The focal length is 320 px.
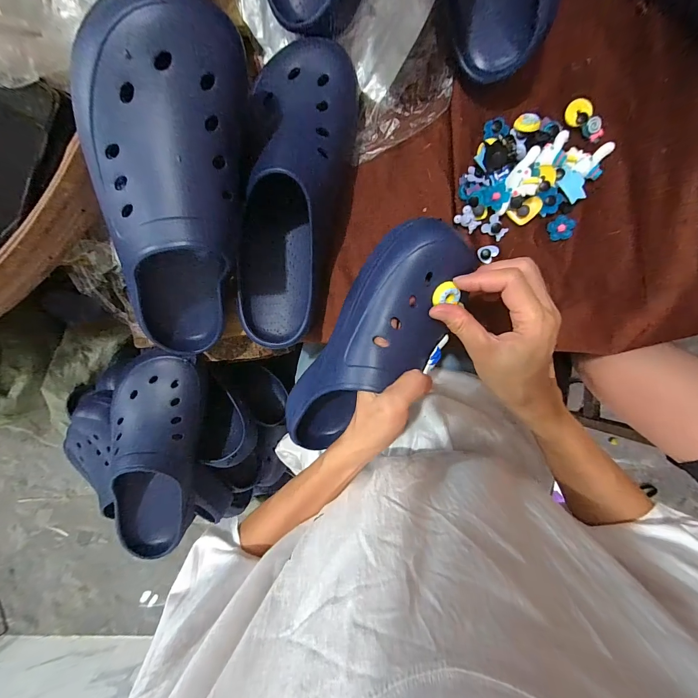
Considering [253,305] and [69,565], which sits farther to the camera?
[69,565]

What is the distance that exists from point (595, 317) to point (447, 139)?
0.255m

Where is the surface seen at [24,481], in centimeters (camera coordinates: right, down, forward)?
(-137.5, 56.4, 136.2)

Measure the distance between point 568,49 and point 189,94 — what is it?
14.58 inches

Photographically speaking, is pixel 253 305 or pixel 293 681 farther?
pixel 253 305

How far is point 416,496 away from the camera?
0.893ft

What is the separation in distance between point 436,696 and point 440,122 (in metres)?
0.442

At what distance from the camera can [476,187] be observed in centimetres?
33.3

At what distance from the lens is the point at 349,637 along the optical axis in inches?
6.87

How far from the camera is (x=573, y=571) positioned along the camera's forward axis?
0.717 ft

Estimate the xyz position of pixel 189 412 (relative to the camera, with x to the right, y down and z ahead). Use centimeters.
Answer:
(-19.7, 7.8, 39.6)

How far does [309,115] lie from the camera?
0.291 meters

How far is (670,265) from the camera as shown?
13.32 inches

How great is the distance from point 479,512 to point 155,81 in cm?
38.4

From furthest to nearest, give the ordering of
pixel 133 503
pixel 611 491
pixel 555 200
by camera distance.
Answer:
pixel 133 503, pixel 555 200, pixel 611 491

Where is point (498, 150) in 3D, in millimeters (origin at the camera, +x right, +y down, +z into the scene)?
(149, -198, 321)

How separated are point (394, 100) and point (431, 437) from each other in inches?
14.69

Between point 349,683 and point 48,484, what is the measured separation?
1.761 meters

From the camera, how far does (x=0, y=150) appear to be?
1.066 feet

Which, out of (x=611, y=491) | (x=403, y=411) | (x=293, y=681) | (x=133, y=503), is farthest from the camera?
(x=133, y=503)

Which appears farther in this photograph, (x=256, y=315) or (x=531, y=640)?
(x=256, y=315)

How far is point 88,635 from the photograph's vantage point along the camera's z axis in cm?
150.3

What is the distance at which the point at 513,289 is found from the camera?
0.232 metres
